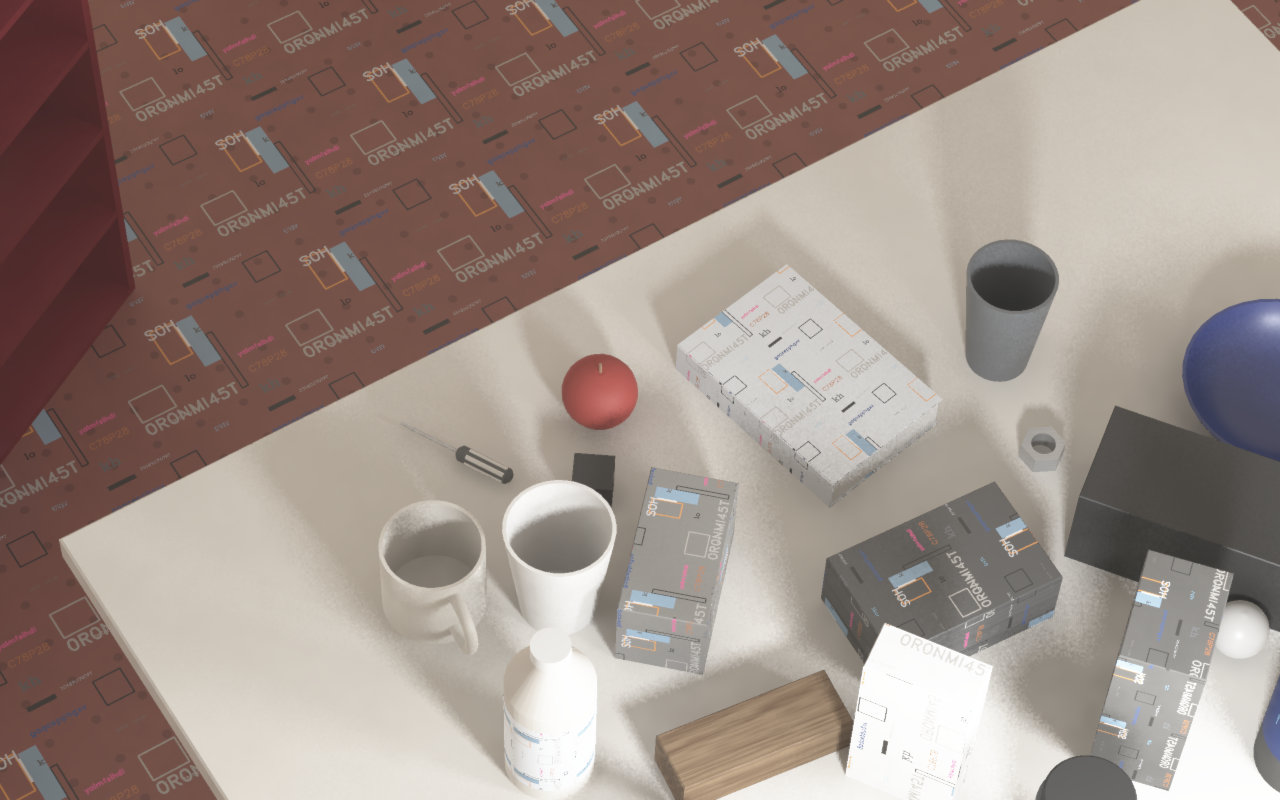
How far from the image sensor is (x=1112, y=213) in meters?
2.865

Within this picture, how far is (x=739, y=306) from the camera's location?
2756 mm

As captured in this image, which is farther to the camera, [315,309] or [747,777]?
[315,309]

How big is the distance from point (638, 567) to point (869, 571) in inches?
7.07

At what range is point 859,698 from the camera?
2.451 meters

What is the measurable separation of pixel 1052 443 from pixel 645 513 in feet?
1.176

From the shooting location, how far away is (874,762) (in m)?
2.515

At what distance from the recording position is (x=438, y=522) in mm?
2608

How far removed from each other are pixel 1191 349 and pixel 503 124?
4.104 feet

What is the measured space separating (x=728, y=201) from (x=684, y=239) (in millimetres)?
916

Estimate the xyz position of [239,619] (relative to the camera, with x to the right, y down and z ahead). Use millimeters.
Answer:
(-313, 172, 2615)

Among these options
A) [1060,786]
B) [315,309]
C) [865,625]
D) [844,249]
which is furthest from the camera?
[315,309]

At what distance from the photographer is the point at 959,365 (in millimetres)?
2771

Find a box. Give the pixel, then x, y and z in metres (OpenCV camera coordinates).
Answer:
(676, 571), at (0.028, 0.131, 2.562)

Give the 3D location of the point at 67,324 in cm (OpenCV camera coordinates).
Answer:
(-61.9, -8.2, 361.4)

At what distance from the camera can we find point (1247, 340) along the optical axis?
277.6 cm

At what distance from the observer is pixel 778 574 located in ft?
8.699

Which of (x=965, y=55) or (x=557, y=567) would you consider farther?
(x=965, y=55)
